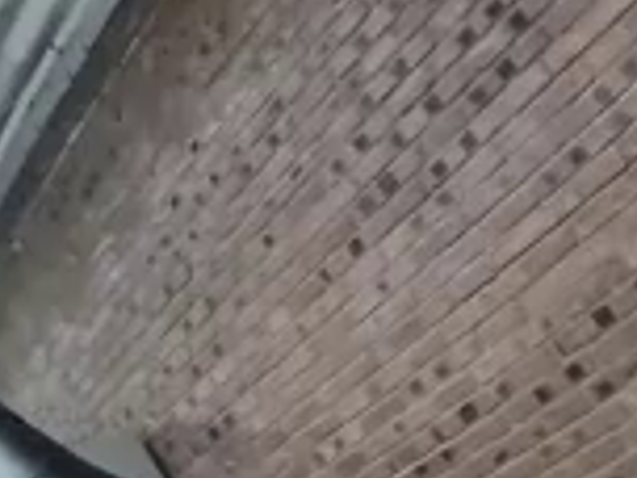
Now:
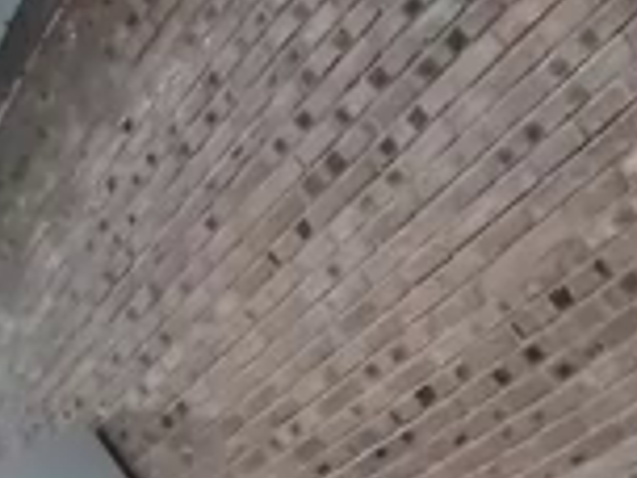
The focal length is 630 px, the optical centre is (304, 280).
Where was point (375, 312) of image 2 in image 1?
[421, 328]
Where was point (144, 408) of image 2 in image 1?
[192, 420]
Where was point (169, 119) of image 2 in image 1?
[234, 141]
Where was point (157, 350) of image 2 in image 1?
[208, 362]
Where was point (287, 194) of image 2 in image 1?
[341, 214]
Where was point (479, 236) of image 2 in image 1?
[524, 256]
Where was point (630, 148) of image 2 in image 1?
out of view
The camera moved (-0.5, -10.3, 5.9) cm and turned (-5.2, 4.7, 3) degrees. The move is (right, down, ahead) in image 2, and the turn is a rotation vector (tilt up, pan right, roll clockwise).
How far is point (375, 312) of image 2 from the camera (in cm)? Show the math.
Match in image 1: (421, 328)
Lens distortion: small
Without the rotation = (421, 328) rotated by (5.2, -4.7, -3) degrees = (369, 266)
Parallax in y = 266 - 312 = -46 px
Pixels from centre = 266 - 280 = -14 px
Depth = (focal length * move down - pixels from centre * move ahead) / parallax = (630 * (-10.3) - (-14) * 5.9) / (-46) = (-6489 - (-82.6)) / (-46) = -6406.4 / (-46) = 139.3 cm
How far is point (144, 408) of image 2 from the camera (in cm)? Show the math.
Match in image 1: (192, 420)
Lens distortion: small
Without the rotation = (192, 420) rotated by (5.2, -4.7, -3) degrees = (146, 370)
Parallax in y = 370 - 408 = -38 px
Pixels from centre = 370 - 280 = 90 px
Depth = (focal length * move down - pixels from centre * move ahead) / parallax = (630 * (-10.3) - 90 * 5.9) / (-38) = (-6489 - 531) / (-38) = -7020 / (-38) = 184.7 cm
